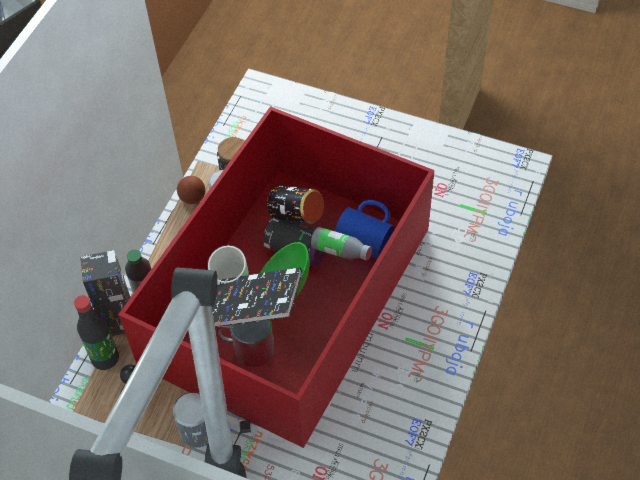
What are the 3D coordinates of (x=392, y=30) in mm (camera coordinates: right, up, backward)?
(270, 781, -3898)

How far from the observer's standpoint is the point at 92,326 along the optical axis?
208.0 cm

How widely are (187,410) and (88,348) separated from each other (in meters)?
0.263

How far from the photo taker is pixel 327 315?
7.440ft

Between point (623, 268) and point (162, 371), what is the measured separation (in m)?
2.125

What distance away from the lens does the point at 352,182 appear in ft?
7.806

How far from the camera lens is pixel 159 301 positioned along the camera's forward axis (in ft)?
7.096

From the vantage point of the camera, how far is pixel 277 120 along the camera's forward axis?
2.336m

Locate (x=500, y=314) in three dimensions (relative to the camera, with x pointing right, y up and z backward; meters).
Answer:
(0.553, -0.228, -3.202)

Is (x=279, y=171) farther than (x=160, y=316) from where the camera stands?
Yes

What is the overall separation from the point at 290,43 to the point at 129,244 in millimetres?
1207

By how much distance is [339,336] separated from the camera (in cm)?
201.1

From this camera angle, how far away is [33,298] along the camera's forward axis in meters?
2.579

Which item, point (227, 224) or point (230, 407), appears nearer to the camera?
point (230, 407)

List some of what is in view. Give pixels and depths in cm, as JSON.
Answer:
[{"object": "book", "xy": [256, 297], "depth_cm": 204.5}, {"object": "cup", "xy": [228, 263], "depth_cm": 219.8}]

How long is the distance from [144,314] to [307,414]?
0.393 metres

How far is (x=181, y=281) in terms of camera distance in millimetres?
1563

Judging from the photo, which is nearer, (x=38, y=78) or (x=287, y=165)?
(x=38, y=78)
